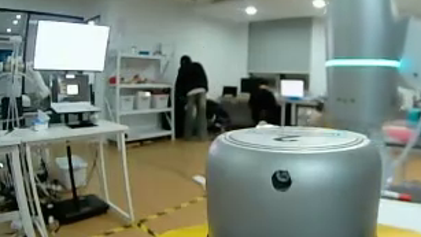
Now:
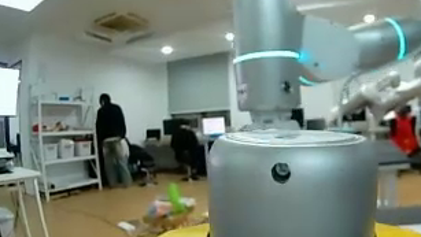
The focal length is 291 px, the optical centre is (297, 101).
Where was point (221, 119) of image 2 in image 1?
[300, 82]
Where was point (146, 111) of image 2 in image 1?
[224, 68]
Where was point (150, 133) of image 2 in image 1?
[226, 90]
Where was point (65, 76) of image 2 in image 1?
[144, 31]
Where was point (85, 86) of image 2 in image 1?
[165, 42]
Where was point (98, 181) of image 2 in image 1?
[171, 133]
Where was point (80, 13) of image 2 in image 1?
out of view
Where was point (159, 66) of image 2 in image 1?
[241, 25]
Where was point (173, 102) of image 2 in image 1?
[252, 61]
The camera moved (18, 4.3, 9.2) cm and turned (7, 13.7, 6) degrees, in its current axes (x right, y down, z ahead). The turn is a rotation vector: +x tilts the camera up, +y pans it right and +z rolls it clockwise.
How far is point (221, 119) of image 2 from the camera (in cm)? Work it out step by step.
Same point in image 1: (300, 82)
Lens distortion: small
Corrected for the turn = (300, 82) rotated by (-7, -13.7, -6) degrees = (229, 121)
Disparity in x = 229 - 221 = 8 px, too small to triangulate
Depth by eye: about 559.7 cm
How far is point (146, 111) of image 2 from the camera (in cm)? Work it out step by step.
Same point in image 1: (224, 68)
Lens distortion: too large to triangulate
Depth by eye: about 547.7 cm
